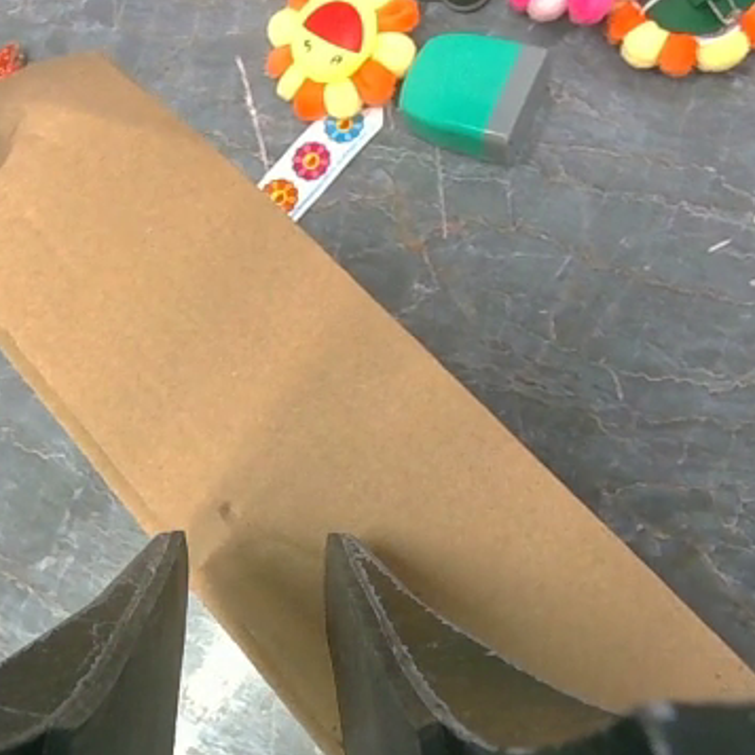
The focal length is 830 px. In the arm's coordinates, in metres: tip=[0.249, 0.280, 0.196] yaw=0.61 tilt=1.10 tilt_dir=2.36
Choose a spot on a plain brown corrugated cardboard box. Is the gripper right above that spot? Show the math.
Plain brown corrugated cardboard box: at (242, 394)
Spot straight below the gripper: (272, 557)
Offset right in the picture ≈ -0.006 m
Offset up in the picture ≈ 0.032 m
Picture right, in the arm's axes = (cos(yaw), sin(yaw)) = (cos(0.61), sin(0.61)) = (0.820, 0.573)
Picture up, in the arm's axes = (-sin(yaw), cos(yaw)) = (-0.573, 0.820)
Move = offset right × picture right + offset up × picture up = -0.006 × (0.820, 0.573) + 0.032 × (-0.573, 0.820) = (-0.023, 0.023) m
Target = tip + move = (0.249, 0.280) + (-0.023, 0.023) = (0.226, 0.303) m
Length of the move = √((-0.023)² + 0.023²) = 0.033 m
Lined up (within 0.02 m)? 0.033 ≥ 0.02, so no
